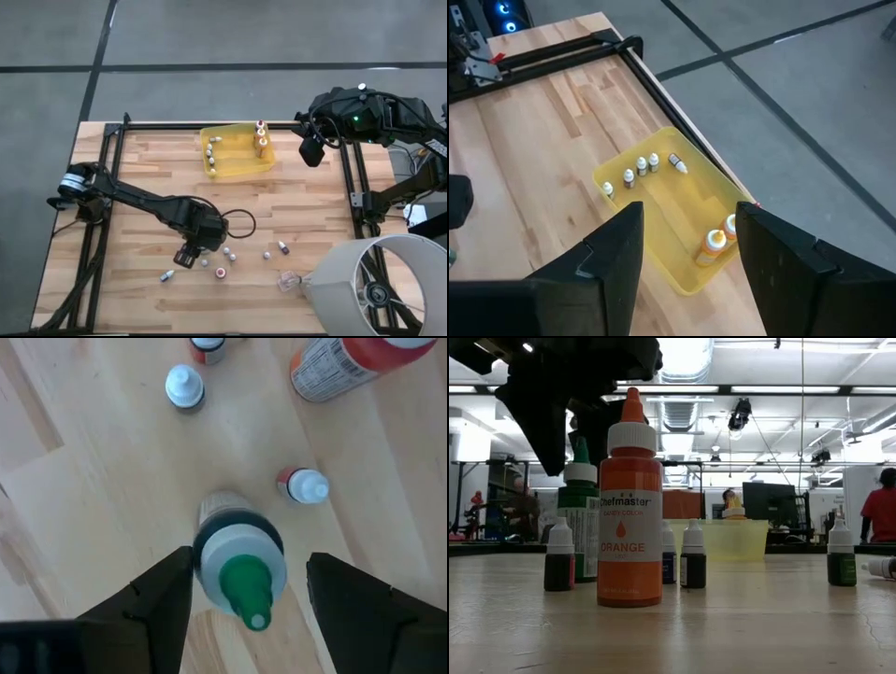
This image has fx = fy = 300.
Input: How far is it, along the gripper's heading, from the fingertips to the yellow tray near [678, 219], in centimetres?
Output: 38.3 cm.
